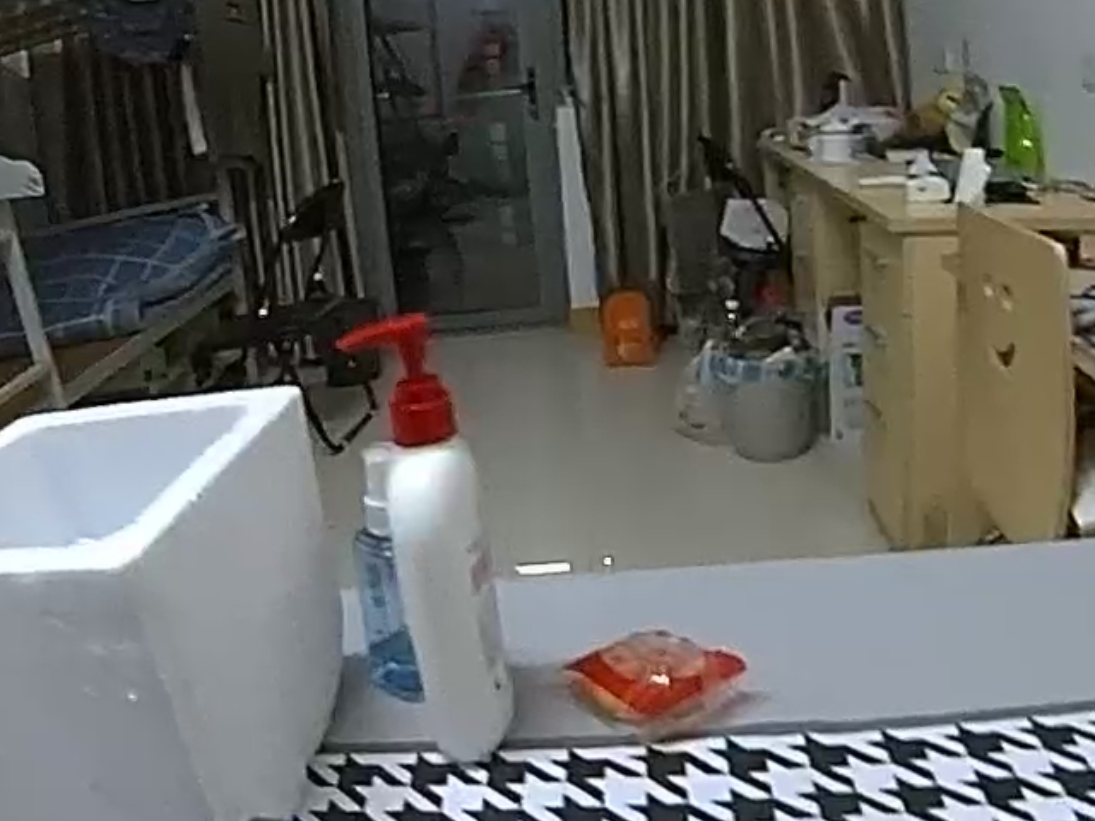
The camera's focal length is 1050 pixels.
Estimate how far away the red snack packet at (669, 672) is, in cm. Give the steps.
Actual size ≈ 7.6 cm
Endpoints: (582, 702), (734, 651)
Size in pixels = √((734 − 582)² + (702 − 651)²) = 160 px
Distance = focal length × actual size ÷ size in pixels = 1050 × 7.6 ÷ 160 = 49.9 cm
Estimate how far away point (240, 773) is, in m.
0.38
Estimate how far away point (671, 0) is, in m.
3.40
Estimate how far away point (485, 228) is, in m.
3.91
